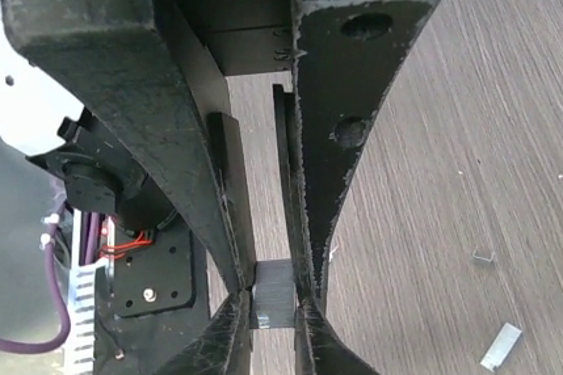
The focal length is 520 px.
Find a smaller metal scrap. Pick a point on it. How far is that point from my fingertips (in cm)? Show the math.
Where the fingertips would meet: pixel (273, 309), depth: about 14.9 cm
Smaller metal scrap: pixel (509, 333), depth: about 35.0 cm
Ahead = object depth - fingertip depth = 35.0 - 14.9 = 20.1 cm
Right of the fingertips: about 15.8 cm
Down from the fingertips: about 4.1 cm
Distance = sqrt(ahead^2 + right^2 + down^2) = sqrt(20.1^2 + 15.8^2 + 4.1^2) = 25.9 cm
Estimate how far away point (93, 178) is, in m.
0.338
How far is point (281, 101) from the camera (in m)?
0.105
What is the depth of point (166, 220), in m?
0.435
